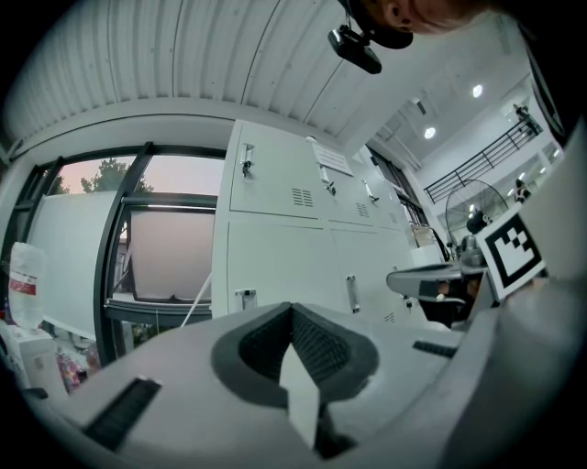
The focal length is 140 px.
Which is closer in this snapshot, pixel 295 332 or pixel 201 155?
pixel 295 332

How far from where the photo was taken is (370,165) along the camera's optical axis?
199.0 cm

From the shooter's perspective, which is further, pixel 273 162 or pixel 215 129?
pixel 215 129

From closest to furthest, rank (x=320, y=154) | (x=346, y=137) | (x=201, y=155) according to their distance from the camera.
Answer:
(x=320, y=154) → (x=201, y=155) → (x=346, y=137)

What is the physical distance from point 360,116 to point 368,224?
1512 mm

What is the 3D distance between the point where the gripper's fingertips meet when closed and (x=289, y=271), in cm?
20.4

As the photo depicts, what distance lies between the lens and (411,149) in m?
3.767

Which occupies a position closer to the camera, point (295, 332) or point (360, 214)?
point (295, 332)

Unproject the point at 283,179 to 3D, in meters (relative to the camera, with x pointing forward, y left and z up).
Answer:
(0.411, 0.029, 0.174)

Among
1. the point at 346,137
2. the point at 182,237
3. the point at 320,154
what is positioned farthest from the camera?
the point at 346,137

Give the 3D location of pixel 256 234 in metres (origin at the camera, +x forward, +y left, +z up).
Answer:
(0.311, 0.084, 0.002)

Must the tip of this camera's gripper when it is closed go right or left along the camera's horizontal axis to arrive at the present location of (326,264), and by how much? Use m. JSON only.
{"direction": "right", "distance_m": 0.083}

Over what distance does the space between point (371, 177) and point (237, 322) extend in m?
0.914

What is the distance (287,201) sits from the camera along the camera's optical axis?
0.385 meters

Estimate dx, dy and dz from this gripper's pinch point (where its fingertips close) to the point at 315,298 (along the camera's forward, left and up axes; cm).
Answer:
(20.1, -4.4, -9.6)

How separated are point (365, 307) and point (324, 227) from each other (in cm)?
27.5

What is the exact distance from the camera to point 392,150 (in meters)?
3.710

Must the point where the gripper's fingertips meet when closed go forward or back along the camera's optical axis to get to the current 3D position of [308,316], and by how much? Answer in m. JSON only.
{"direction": "back", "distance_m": 0.026}

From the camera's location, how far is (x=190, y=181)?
1041mm

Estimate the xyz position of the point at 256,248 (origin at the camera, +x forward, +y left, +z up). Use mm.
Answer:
(300, 81, -29)

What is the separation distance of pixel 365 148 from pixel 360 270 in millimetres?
2842

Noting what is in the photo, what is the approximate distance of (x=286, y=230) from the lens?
34.9cm

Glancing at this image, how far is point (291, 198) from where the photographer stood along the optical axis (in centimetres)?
39.5

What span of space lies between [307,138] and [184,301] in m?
1.326

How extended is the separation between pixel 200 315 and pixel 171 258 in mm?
482

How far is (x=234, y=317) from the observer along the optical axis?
0.251 feet

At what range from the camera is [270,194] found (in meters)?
0.369
